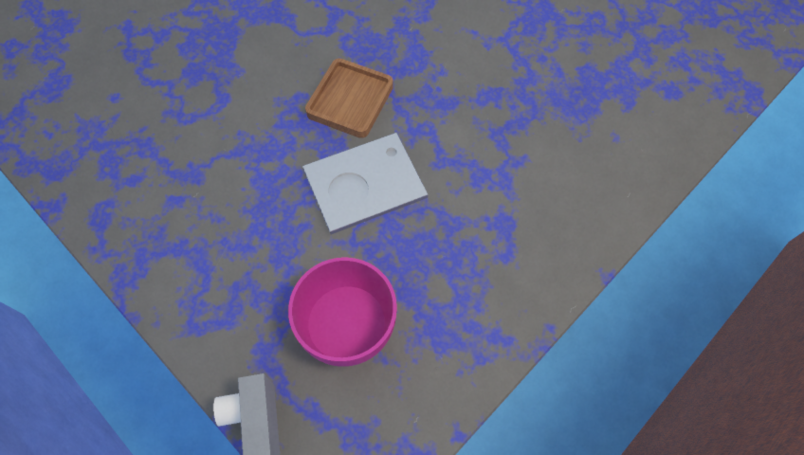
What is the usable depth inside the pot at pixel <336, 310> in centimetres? ~5.0 centimeters
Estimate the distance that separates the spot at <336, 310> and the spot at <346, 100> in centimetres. ~26.1 centimeters
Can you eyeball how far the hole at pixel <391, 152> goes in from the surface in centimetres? ~0.6 centimeters
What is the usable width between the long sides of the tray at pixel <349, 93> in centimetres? ~6.9 centimeters
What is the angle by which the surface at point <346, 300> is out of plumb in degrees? ~90°
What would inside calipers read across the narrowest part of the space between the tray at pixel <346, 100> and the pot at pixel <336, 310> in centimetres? ~17.5 centimeters
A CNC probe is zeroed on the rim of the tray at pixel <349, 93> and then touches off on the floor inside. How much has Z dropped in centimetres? ~0.8 centimeters
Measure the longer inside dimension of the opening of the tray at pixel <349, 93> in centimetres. ~7.8 centimeters
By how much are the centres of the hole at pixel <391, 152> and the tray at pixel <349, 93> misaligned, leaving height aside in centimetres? ~9.2 centimeters
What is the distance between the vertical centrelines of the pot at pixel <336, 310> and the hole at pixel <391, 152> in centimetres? ~20.4 centimeters
